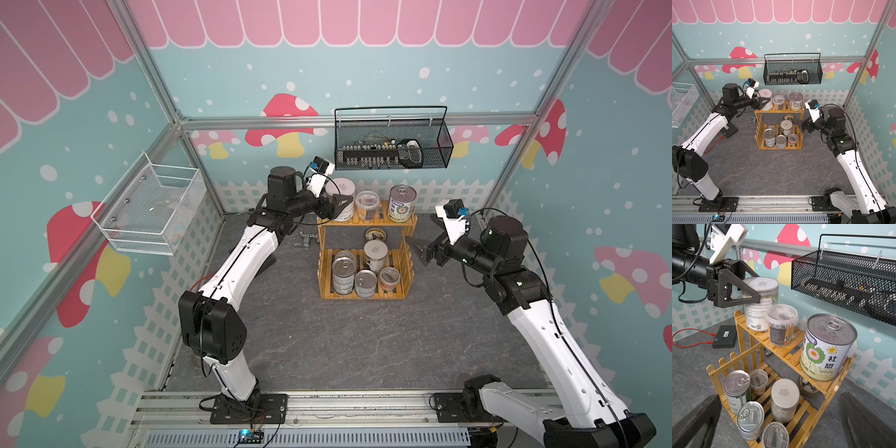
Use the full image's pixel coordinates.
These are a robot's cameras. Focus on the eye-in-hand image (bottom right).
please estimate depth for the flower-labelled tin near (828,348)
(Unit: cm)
18.0 cm.
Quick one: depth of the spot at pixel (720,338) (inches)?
Maybe 25.7 in.
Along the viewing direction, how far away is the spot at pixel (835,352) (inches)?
The depth is 7.1 in.
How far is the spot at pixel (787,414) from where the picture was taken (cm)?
Approximately 36.9 cm.
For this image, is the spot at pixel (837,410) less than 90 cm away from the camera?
Yes
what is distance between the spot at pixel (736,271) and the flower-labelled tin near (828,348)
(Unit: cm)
I get 26.5 cm.
